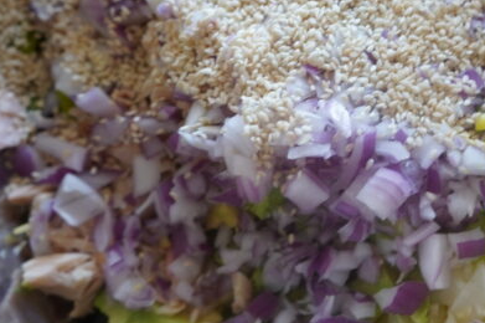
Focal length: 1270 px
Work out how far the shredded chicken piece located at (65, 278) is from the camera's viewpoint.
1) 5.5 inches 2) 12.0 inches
2)
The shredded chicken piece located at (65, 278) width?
0.4 inches
